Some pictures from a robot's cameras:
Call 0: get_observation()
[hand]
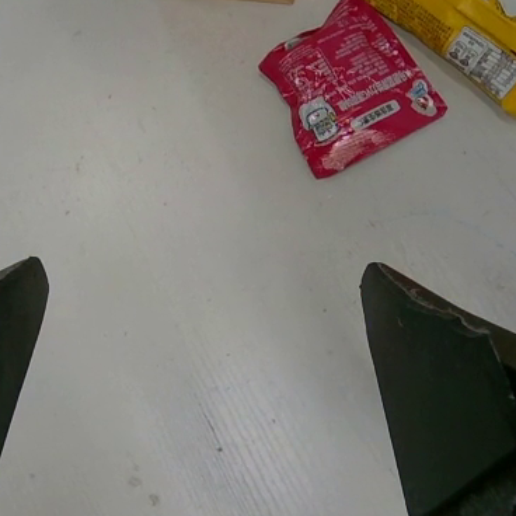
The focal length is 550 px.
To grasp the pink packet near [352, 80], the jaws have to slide right.
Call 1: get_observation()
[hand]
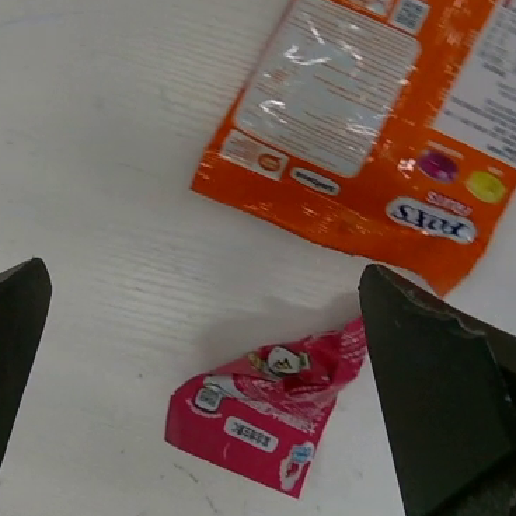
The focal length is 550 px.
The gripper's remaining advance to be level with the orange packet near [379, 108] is 9.4 cm.
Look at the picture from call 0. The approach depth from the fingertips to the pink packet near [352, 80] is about 19.6 cm.
